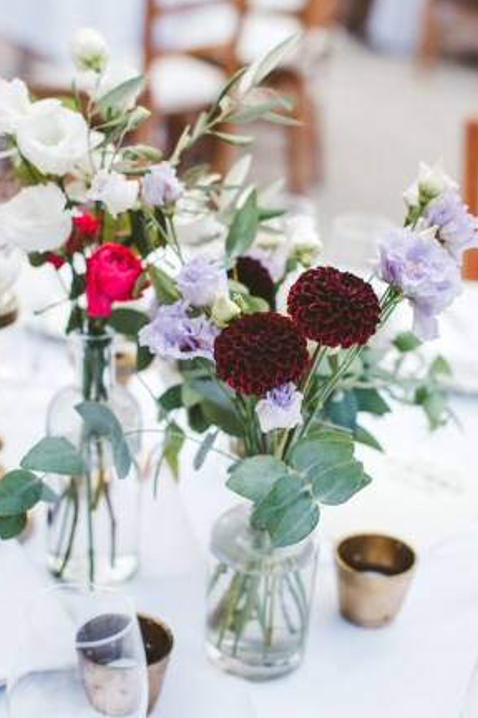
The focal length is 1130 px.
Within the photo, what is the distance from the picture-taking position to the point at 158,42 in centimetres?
343

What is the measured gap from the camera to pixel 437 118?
16.0 ft

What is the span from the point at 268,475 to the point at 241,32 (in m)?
2.68

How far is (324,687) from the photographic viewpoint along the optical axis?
95 cm

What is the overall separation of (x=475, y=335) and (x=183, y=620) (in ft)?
2.20

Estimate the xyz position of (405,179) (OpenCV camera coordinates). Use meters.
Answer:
(0.61, -0.66, 4.16)

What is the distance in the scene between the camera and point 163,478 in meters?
1.21

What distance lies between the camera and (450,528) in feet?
3.79

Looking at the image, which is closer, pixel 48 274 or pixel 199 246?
pixel 199 246

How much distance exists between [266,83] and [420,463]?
8.26 feet

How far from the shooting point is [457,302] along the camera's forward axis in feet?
5.16

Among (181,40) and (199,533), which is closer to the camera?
(199,533)

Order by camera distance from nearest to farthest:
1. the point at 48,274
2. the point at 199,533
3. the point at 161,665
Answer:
the point at 161,665 < the point at 199,533 < the point at 48,274

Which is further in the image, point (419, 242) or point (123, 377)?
point (123, 377)

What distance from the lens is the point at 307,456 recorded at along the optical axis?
2.62ft

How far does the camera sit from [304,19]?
368 cm

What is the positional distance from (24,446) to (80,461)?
392 millimetres

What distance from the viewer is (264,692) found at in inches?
36.9

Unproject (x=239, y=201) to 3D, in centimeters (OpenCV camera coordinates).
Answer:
(0, -15, 106)

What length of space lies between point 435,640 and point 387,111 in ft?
13.7

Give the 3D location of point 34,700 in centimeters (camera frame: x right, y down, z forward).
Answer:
(-13, 22, 73)

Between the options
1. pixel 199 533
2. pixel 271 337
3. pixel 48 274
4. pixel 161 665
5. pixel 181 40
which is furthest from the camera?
pixel 181 40

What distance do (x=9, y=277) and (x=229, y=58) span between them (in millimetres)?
2386
